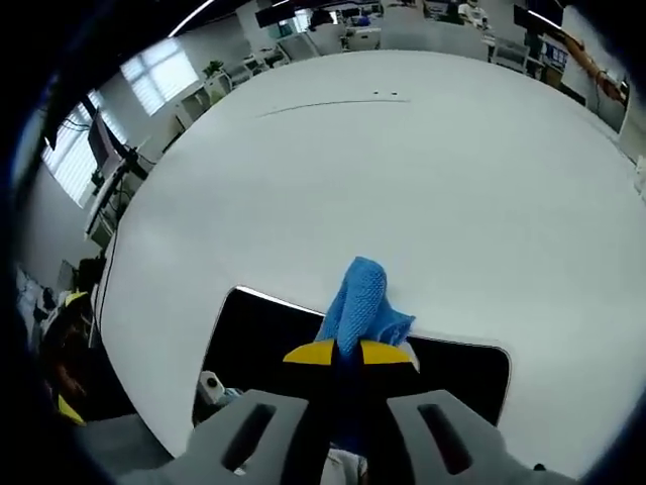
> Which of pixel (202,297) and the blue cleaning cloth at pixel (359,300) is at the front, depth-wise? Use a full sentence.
In the comparison between pixel (202,297) and the blue cleaning cloth at pixel (359,300), the closer to the camera is the blue cleaning cloth at pixel (359,300).
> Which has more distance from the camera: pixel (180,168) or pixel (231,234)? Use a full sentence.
Comparing how far pixel (231,234) and pixel (180,168) are from the camera, the farther is pixel (180,168).
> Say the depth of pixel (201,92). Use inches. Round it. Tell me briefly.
Pixel (201,92) sits 104 in from the camera.
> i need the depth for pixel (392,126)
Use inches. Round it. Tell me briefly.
In camera coordinates, pixel (392,126) has a depth of 10 in.
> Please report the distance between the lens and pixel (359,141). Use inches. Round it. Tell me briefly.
Pixel (359,141) appears at a camera distance of 10 in.
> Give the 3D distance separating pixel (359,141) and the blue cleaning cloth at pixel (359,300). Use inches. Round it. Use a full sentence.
Measured in 3D, the distance from pixel (359,141) to the blue cleaning cloth at pixel (359,300) is 8 in.
